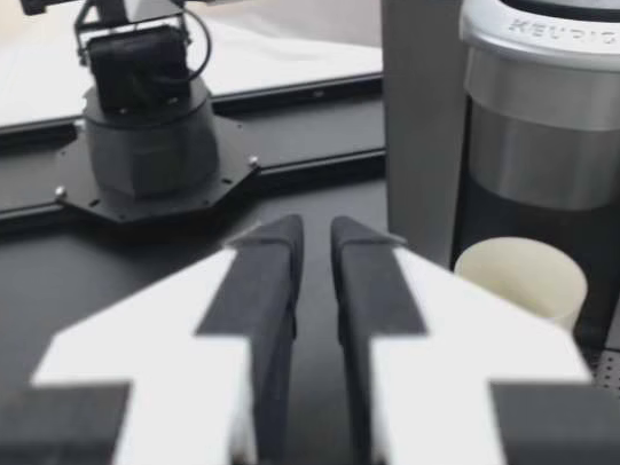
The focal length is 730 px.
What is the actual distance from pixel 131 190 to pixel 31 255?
11.1 centimetres

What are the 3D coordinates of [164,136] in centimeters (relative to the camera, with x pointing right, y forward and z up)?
(-12.7, 64.1, 8.4)

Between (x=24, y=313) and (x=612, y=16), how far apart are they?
19.81 inches

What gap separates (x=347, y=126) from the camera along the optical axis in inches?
30.73

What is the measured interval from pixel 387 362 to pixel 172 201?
62.2 centimetres

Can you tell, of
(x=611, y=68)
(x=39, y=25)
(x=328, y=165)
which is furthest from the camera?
(x=39, y=25)

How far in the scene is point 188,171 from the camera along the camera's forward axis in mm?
673

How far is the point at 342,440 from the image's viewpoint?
50.1 centimetres

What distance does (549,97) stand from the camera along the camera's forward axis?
0.333 metres

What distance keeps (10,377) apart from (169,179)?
0.218m

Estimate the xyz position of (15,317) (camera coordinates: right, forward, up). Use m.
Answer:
(-0.247, 0.612, -0.072)

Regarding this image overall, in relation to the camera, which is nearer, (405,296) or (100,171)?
(405,296)

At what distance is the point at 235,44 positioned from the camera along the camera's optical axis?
950 millimetres

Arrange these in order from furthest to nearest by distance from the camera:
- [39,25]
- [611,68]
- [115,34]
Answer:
[39,25], [115,34], [611,68]

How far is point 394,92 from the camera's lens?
0.470 m

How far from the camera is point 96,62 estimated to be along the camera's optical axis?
60.5 cm

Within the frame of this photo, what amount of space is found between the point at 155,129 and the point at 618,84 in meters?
0.415

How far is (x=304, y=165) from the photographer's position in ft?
2.371

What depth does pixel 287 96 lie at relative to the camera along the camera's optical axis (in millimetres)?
822

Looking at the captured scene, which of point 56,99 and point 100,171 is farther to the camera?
point 56,99

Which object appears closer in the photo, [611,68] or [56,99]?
[611,68]

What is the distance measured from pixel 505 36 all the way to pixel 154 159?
1.301ft

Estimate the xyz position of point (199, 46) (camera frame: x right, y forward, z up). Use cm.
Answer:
(-14.1, 93.6, 23.8)
